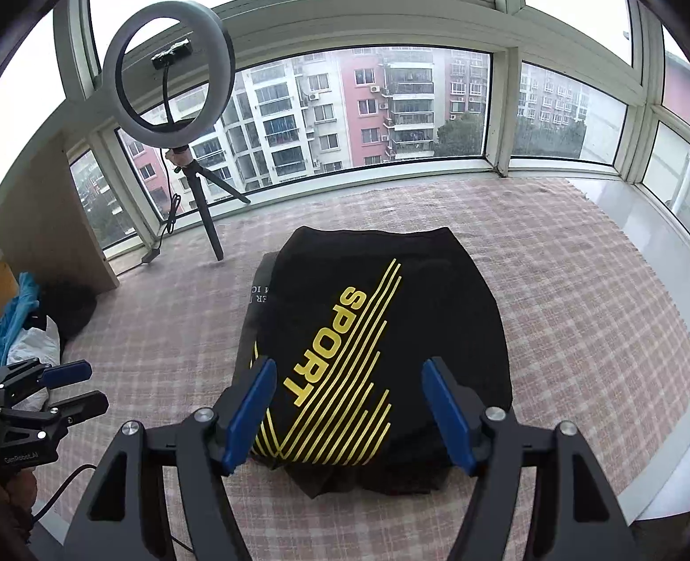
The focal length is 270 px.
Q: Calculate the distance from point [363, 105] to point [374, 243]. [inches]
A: Approximately 14.2 in
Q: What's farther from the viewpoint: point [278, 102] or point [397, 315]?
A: Point [278, 102]
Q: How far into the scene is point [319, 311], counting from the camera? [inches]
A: Approximately 9.9 in
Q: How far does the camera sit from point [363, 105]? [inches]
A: Approximately 18.7 in
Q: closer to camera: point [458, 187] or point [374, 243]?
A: Point [374, 243]
